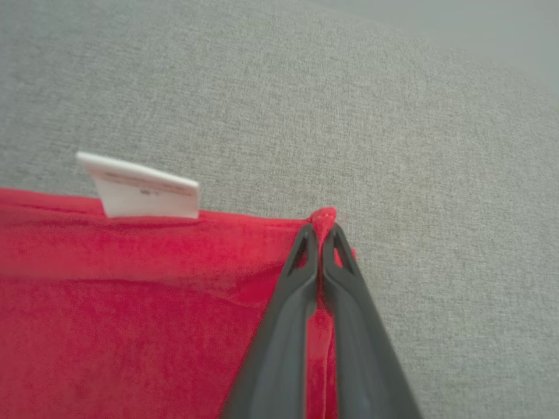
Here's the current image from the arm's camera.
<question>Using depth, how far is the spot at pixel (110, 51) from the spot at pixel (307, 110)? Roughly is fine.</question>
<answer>12 centimeters</answer>
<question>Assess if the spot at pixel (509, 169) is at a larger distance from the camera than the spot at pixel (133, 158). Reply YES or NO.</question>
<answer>YES</answer>
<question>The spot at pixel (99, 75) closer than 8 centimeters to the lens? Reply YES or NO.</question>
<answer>NO</answer>
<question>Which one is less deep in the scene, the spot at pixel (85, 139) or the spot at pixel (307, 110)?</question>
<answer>the spot at pixel (85, 139)</answer>
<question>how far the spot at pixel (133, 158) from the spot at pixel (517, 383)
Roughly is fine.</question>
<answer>23 centimeters</answer>
